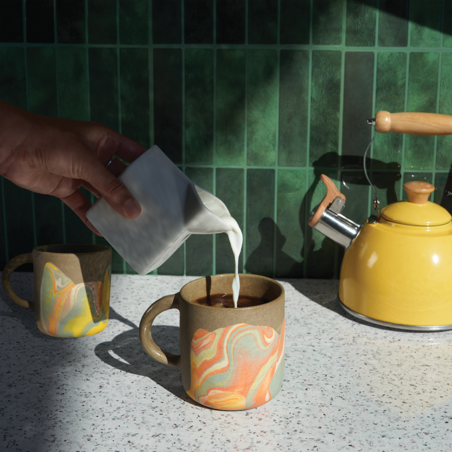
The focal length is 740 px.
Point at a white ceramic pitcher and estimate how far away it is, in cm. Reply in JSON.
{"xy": [158, 212], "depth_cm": 67.8}
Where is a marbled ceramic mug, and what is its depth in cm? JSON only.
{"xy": [225, 342], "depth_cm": 65.2}
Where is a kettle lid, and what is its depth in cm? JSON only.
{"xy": [417, 207], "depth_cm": 84.8}
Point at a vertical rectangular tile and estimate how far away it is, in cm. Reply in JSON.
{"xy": [423, 104], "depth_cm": 97.1}
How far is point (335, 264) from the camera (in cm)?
103.3
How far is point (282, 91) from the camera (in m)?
0.98
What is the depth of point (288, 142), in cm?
99.8
